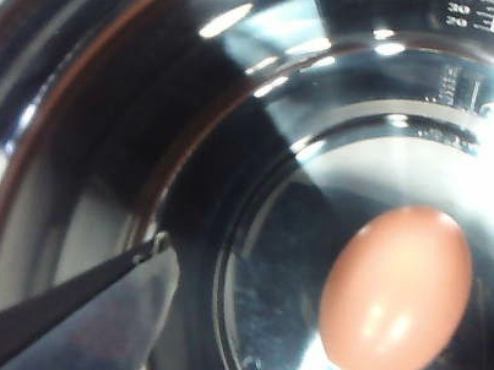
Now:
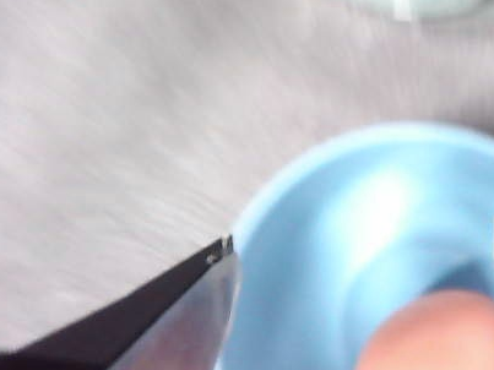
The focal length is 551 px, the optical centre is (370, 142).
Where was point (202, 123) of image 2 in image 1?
out of view
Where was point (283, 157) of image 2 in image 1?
out of view
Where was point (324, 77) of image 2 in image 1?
out of view
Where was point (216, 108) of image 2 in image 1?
out of view
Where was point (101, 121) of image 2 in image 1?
out of view
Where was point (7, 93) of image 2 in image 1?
out of view
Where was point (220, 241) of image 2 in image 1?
on the gripper
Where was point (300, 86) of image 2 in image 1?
out of view
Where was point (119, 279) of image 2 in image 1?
out of view
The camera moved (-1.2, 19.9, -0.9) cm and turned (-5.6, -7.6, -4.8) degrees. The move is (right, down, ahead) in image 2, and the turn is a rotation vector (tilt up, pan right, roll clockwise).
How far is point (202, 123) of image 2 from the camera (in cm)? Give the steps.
Match in image 1: out of view, so can't triangulate
Depth ≈ 24.2 cm
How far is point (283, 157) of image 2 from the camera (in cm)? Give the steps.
Match in image 1: out of view, so can't triangulate
Depth ≈ 23.2 cm
